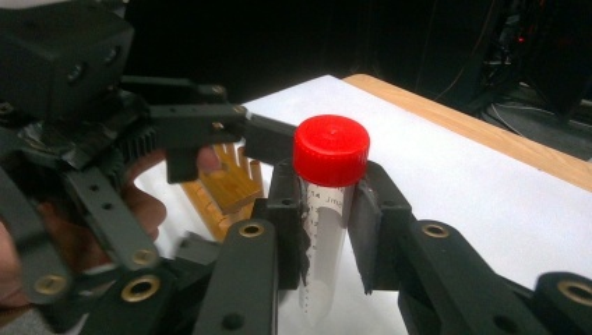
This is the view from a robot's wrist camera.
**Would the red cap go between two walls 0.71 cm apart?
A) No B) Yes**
A)

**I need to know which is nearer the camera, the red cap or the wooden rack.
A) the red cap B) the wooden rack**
A)

